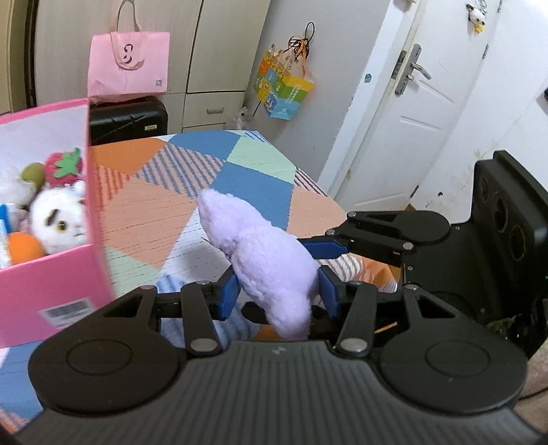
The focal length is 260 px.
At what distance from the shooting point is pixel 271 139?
1212mm

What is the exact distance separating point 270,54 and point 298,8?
27.7 cm

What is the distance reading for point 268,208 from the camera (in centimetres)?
37.3

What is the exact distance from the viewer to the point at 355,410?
36 mm

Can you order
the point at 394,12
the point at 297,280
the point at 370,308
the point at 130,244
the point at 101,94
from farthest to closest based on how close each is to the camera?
the point at 101,94
the point at 394,12
the point at 130,244
the point at 297,280
the point at 370,308

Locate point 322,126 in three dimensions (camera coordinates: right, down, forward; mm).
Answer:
(173, -326, 929)

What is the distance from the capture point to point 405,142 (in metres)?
1.087

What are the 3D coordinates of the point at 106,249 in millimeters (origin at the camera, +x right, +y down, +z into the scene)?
(-192, 43, 241)

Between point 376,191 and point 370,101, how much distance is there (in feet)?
1.871

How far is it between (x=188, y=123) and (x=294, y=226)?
1.068m

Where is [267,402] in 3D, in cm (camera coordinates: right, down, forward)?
(-0.2, 3.7, 4.0)

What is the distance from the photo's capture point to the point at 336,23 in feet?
2.433

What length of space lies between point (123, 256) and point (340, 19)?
0.980 m

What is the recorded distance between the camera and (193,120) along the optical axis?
1.200 meters

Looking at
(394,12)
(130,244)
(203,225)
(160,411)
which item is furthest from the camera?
(394,12)

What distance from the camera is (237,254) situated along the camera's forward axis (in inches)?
5.64

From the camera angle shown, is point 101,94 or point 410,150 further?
point 410,150

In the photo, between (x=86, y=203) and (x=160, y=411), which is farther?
(x=86, y=203)

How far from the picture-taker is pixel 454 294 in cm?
11.6

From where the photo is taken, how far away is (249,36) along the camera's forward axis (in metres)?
1.033

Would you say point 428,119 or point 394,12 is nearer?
point 394,12

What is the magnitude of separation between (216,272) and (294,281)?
0.513 feet

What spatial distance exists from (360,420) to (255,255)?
110 mm
